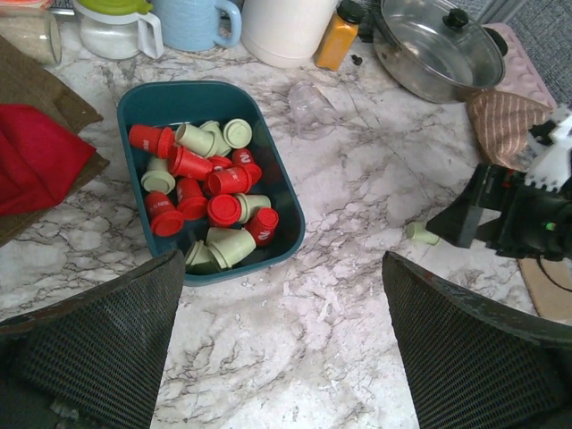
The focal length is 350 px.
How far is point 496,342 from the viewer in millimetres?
66

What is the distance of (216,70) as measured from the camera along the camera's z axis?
530 millimetres

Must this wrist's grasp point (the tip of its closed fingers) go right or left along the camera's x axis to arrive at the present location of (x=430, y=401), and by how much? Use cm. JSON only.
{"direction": "right", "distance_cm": 4.7}

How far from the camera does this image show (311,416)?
0.35 meters

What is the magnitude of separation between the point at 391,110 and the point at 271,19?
0.853 ft

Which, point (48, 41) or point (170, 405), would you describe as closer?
point (170, 405)

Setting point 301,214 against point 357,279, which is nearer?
point 301,214

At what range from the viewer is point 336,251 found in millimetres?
453

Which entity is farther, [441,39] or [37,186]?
[441,39]

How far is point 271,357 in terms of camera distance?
368mm

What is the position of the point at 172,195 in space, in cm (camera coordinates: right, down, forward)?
(-13.1, -2.4, 40.5)

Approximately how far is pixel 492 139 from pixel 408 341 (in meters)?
0.63

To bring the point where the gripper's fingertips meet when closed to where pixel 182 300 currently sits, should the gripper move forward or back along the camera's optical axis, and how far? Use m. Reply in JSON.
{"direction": "forward", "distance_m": 0.214}

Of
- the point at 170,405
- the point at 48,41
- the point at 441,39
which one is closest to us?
the point at 170,405

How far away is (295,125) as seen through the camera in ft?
1.74

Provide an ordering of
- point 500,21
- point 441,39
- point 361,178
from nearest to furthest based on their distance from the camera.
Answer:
point 361,178
point 441,39
point 500,21

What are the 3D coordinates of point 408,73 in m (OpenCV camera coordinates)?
(0.212, -0.245, 0.599)

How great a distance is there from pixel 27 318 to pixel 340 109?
0.56 m

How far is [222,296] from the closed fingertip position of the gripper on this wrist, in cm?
24.8

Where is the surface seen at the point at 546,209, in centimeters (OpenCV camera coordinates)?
(26.0, -0.6, 34.5)

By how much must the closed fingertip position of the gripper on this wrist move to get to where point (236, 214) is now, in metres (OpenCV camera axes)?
(-0.047, -0.020, 0.232)

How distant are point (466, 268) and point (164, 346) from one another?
494 millimetres

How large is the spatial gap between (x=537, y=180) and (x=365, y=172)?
8.94 inches

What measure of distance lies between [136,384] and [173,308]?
0.119 ft

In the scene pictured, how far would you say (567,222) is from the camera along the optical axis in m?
0.33

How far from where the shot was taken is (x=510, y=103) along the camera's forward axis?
0.65m

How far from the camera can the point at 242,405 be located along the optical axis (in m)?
0.34
